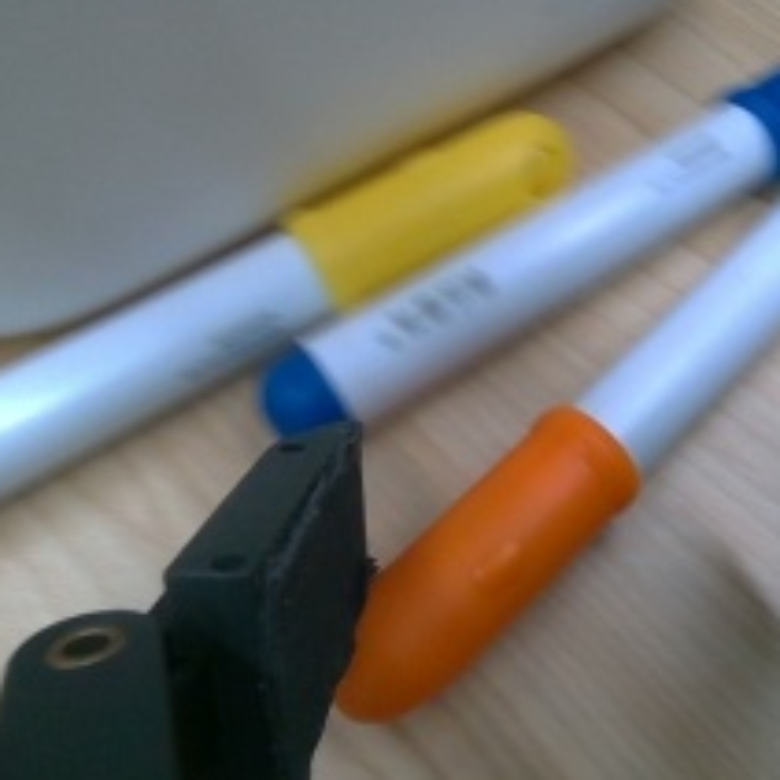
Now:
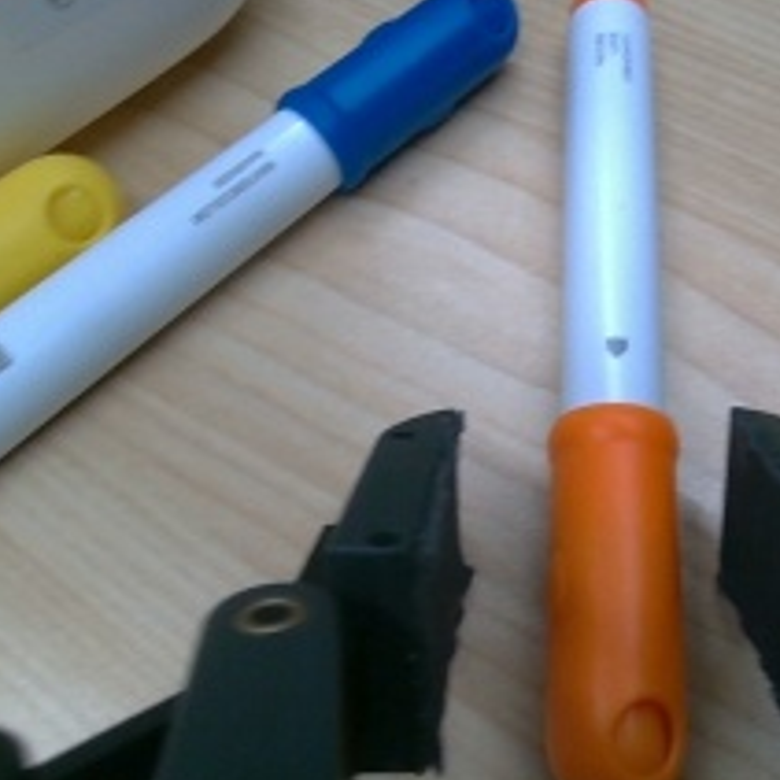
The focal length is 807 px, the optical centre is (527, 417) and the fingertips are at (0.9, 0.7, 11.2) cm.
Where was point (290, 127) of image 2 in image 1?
[742, 126]
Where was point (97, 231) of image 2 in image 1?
[555, 190]
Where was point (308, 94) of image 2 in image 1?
[759, 97]
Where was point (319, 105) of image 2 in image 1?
[770, 108]
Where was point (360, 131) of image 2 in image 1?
out of view
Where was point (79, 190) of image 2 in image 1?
[546, 149]
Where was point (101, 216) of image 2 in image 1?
[561, 177]
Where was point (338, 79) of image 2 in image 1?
out of view
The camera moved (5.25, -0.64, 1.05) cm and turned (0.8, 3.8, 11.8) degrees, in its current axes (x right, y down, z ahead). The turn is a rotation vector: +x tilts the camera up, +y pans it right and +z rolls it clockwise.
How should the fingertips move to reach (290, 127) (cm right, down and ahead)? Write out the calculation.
In image 1: (742, 126)
Lens distortion: small
Without the rotation = (742, 126) rotated by (-0.8, -3.8, -11.8) degrees = (624, 111)
Disparity in x = 624 − 290 = 334 px
Pixels from centre = 624 − 527 = 97 px
Depth = (focal length × move right − pixels from centre × move ahead) / disparity = (807 × 5.25 − 97 × 1.05) / 334 = (4236.75 − 101.85) / 334 = 4134.9 / 334 = 12.4 cm
Right of the camera = (x − centre x) × depth / focal length = (290 − 527) × 12.4 / 807 = -3.6 cm
Down from the camera = (y − centre y) × depth / focal length = (127 − 417) × 12.4 / 807 = -4.5 cm
From the fingertips = (right, down, depth) − fingertips = (-3.6, -4.5, 12.4) − (0.9, 0.7, 11.2) = (-4.5, -5.2, 1.2) cm
Would closing now pinch that exact spot? no
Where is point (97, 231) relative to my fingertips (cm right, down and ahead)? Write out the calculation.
In image 1: (555, 190)
Lens distortion: small
Without the rotation = (555, 190) rotated by (-0.8, -3.8, -11.8) degrees = (456, 206)
Disparity in x = 456 − 97 = 359 px
Pixels from centre = 456 − 527 = -71 px
Depth = (focal length × move right − pixels from centre × move ahead) / disparity = (807 × 5.25 − (-71) × 1.05) / 359 = (4236.75 − (-74.55)) / 359 = 4311.3 / 359 = 12.0 cm
Right of the camera = (x − centre x) × depth / focal length = (97 − 527) × 12.0 / 807 = -6.4 cm
Down from the camera = (y − centre y) × depth / focal length = (231 − 417) × 12.0 / 807 = -2.8 cm
From the fingertips = (right, down, depth) − fingertips = (-6.4, -2.8, 12.0) − (0.9, 0.7, 11.2) = (-7.3, -3.5, 0.8) cm
Would closing now pinch that exact spot? no
